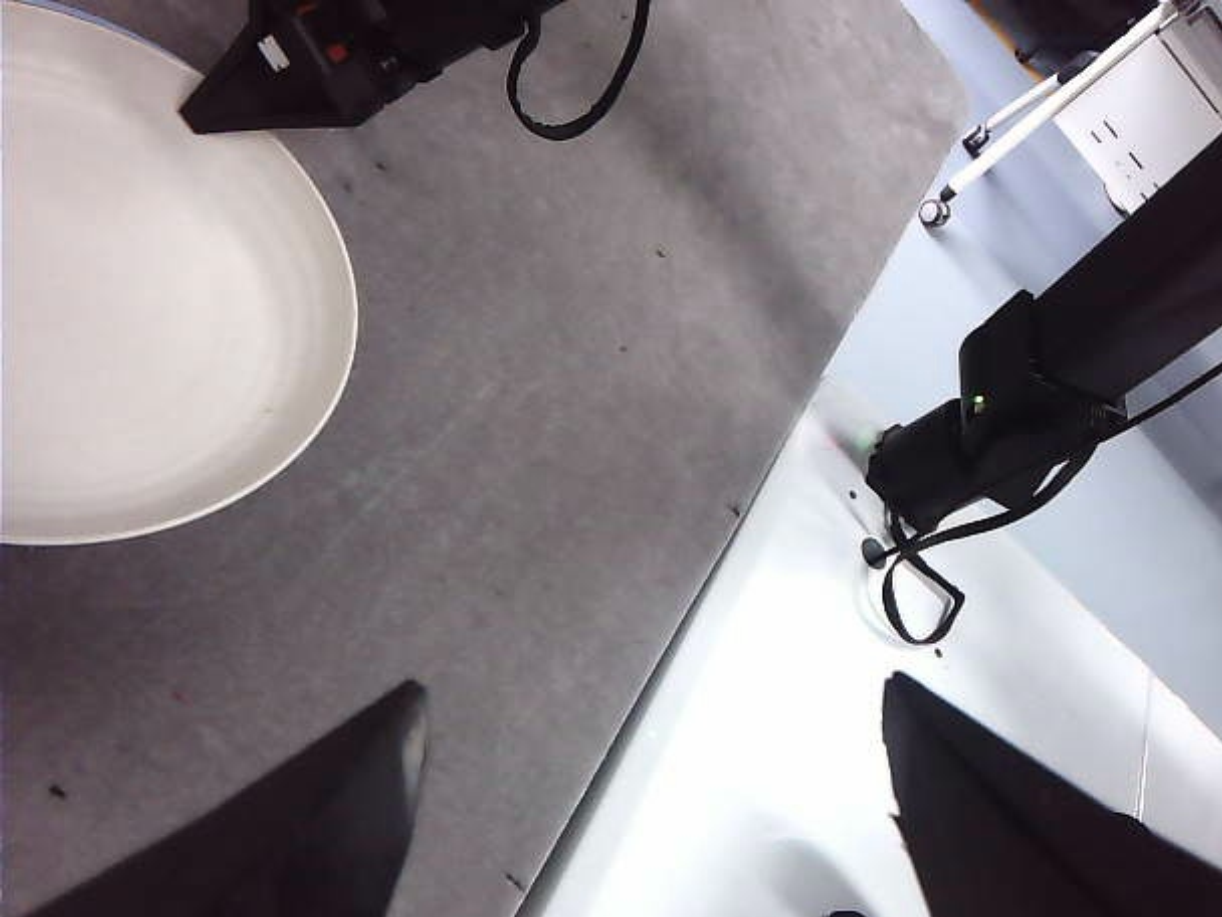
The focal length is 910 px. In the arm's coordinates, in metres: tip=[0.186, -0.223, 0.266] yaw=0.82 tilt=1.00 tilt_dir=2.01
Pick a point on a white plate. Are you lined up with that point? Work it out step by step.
White plate: pixel (141, 302)
Going straight down, the gripper lands at: (296, 901)
Offset right in the picture ~ -0.098 m
Offset up in the picture ~ 0.196 m
Picture right, in the arm's axes = (cos(yaw), sin(yaw)) = (cos(0.82), sin(0.82)) = (0.682, 0.731)
Picture up, in the arm's axes = (-sin(yaw), cos(yaw)) = (-0.731, 0.682)
Move = offset right * picture right + offset up * picture up = -0.098 * (0.682, 0.731) + 0.196 * (-0.731, 0.682) = (-0.210, 0.062) m
New position = tip + move = (0.186, -0.223) + (-0.210, 0.062) = (-0.024, -0.161) m
Distance to move = sqrt((-0.210)**2 + 0.062**2) = 0.219 m
Lined up (within 0.02 m)? 0.219 >= 0.02, so no
